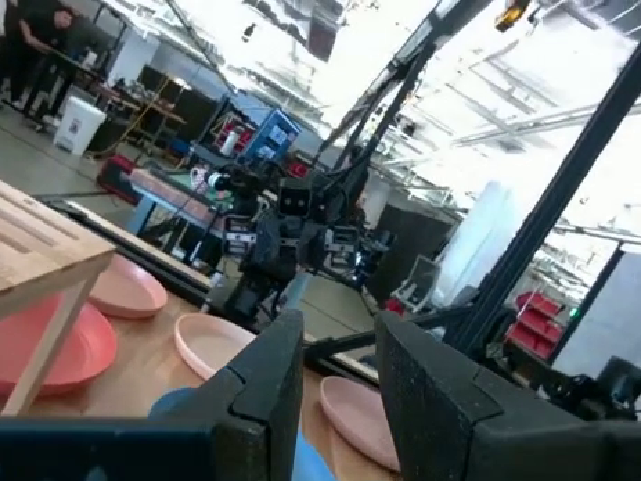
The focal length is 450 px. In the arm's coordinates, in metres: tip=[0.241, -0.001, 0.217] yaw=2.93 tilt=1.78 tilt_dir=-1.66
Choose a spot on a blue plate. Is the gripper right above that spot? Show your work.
Blue plate: at (312, 465)
Where the gripper would land: below the picture
Gap right in the picture ≈ 0.113 m
Gap up in the picture ≈ 0.326 m
Picture right, in the arm's axes = (cos(yaw), sin(yaw)) = (cos(2.93), sin(2.93)) = (-0.978, 0.210)
Picture up, in the arm's axes = (-sin(yaw), cos(yaw)) = (-0.210, -0.978)
Move = gap right * picture right + gap up * picture up = 0.113 * (-0.978, 0.210) + 0.326 * (-0.210, -0.978) = (-0.179, -0.295) m
Target = tip + move = (0.241, -0.001) + (-0.179, -0.295) = (0.062, -0.296) m
Length of the move = sqrt((-0.179)^2 + (-0.295)^2) = 0.345 m
Lined up (within 0.02 m)? 0.345 >= 0.02, so no
